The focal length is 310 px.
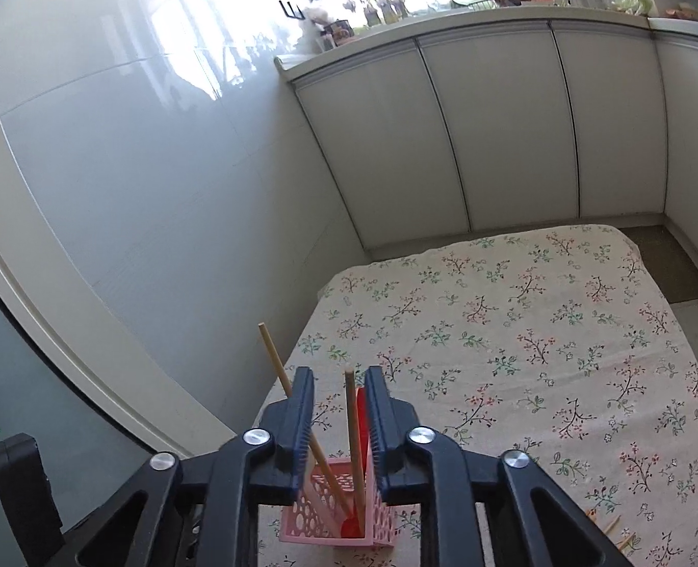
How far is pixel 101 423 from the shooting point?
0.215 metres

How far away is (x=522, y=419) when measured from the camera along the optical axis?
0.285 m

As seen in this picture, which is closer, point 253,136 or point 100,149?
point 100,149

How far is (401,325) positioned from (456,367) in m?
0.119

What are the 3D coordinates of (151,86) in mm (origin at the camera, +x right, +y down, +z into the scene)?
(-347, -357, 392)

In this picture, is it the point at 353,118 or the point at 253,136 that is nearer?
the point at 253,136

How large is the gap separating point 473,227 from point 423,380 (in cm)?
75.7

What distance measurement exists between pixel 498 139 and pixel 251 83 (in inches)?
27.52

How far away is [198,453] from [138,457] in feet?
0.241

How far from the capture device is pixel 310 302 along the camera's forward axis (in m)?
0.806

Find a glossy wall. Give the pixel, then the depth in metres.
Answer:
[146, 157], 0.399 metres

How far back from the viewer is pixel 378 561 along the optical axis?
21.6 cm

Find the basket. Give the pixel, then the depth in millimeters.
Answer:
(329, 524), 232 millimeters

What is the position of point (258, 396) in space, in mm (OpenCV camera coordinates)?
(-180, 225, 579)

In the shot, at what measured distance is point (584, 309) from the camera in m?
0.350

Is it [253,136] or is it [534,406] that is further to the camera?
[253,136]

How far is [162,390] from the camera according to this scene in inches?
10.83

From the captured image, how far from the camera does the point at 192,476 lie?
6.1 cm

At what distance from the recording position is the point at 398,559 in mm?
211
